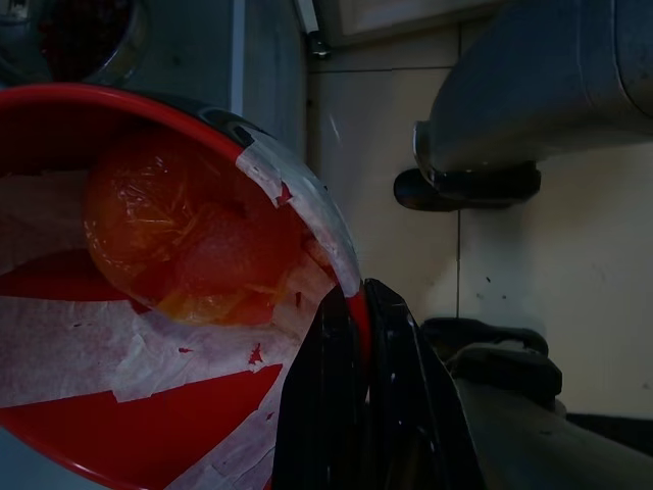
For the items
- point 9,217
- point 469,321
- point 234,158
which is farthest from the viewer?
point 469,321

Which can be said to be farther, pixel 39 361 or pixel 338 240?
pixel 39 361

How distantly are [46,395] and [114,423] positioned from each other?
0.078 ft

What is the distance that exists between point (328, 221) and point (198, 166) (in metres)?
0.06

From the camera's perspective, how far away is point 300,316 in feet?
0.45

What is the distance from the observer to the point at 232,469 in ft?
0.42

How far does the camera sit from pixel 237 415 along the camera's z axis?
0.470 ft

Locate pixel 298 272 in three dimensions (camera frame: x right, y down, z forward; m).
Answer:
(-0.009, 0.008, 0.129)

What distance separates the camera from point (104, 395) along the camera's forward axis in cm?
14.5

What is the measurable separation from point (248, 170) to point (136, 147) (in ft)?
0.21

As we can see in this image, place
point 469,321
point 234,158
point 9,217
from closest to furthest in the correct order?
1. point 234,158
2. point 9,217
3. point 469,321

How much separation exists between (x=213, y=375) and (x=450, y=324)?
0.55m

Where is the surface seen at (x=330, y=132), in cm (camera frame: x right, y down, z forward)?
(0.6, -19.5, 69.7)

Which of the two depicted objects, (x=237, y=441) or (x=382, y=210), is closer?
(x=237, y=441)

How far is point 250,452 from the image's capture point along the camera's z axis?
130 millimetres

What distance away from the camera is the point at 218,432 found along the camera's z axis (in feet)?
0.46

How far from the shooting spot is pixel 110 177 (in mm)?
121

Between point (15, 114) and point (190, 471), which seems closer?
point (15, 114)

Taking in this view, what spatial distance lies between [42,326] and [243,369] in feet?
0.23

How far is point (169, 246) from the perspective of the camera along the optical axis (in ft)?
0.43

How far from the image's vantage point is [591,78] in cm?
16.2

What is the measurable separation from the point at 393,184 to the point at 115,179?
1.969 feet

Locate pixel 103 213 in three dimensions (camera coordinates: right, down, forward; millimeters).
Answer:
(-68, -10, 124)
